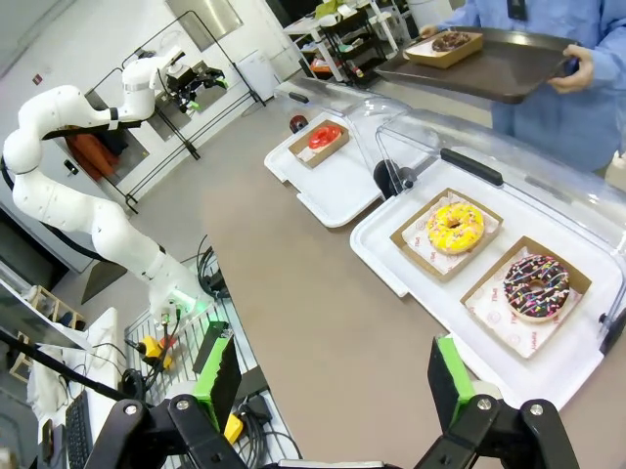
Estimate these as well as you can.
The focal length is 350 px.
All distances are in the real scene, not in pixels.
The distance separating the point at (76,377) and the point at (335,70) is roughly 3.008 m.
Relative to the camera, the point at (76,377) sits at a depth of 0.523 m.
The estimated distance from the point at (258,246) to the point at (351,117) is 0.361 m.
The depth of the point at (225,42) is 3.464 m.
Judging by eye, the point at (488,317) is 0.437 m from the camera.
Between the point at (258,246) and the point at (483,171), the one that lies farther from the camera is the point at (258,246).
